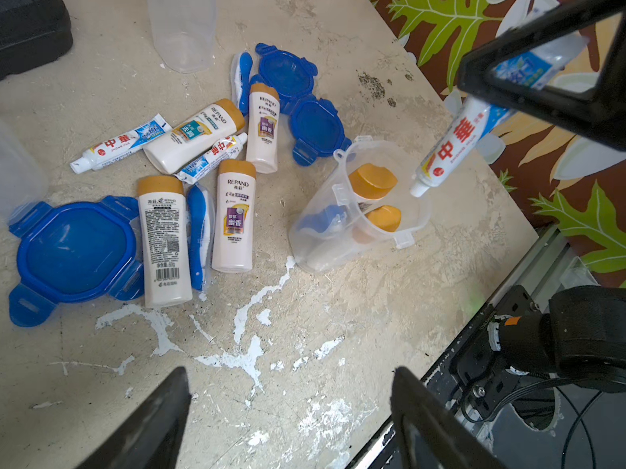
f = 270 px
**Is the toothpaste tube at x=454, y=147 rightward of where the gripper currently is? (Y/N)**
Y

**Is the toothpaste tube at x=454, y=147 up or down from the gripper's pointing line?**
up

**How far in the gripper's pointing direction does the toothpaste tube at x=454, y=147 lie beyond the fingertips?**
10.0 cm

